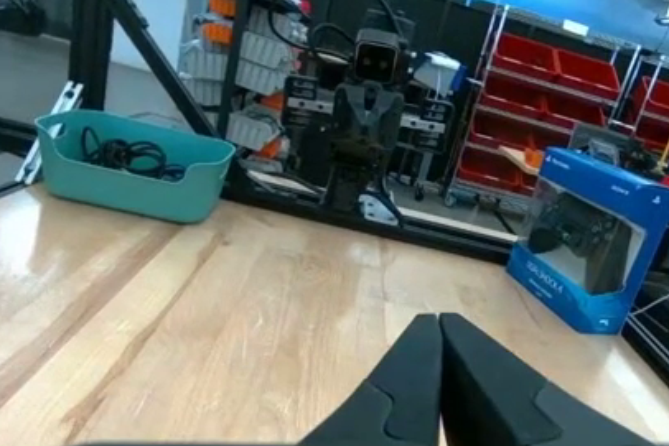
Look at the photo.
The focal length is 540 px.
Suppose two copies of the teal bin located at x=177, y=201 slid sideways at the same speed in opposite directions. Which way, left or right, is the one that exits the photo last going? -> right
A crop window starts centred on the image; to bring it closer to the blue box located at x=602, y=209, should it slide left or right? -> right
